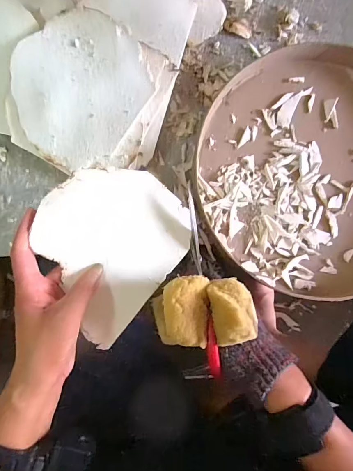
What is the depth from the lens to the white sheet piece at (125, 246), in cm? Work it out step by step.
Opposite edges: (185, 207), (82, 333)
Actual size parallel to the image plane: about 16.2 cm
Size in the image = sqrt((185 - 82)^2 + (333 - 207)^2) = 163 px
Focal length: about 330 px
Distance from the camera = focal length * actual size / size in the image = 330 * 16.2 / 163 = 32.8 cm
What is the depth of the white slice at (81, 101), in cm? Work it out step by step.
Opposite edges: (53, 18), (109, 156)
Actual size parallel to the image plane: about 17.6 cm
Size in the image = sqrt((109 - 53)^2 + (156 - 18)^2) = 149 px
Distance from the camera = focal length * actual size / size in the image = 330 * 17.6 / 149 = 39.0 cm
